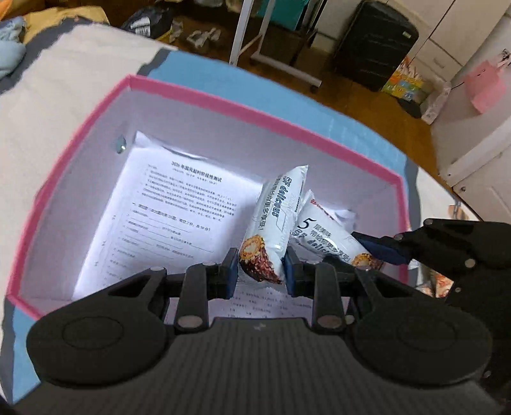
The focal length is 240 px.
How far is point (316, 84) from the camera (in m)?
1.07
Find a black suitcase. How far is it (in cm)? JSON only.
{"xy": [373, 41], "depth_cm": 98.5}
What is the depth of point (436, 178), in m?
1.11
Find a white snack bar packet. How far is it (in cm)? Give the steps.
Location: (274, 220)
Endpoints: (252, 217), (294, 225)
Span in pixels = √((294 − 252)² + (225 − 217)²) = 43 px
True span ≈ 3.0 cm
Depth = focal length × true span ÷ span in pixels = 240 × 3.0 ÷ 43 = 16.7 cm
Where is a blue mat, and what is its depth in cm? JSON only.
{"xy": [287, 93], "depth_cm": 37.9}
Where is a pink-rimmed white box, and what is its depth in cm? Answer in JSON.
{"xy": [204, 99], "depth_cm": 18.4}
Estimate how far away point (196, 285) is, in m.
0.09
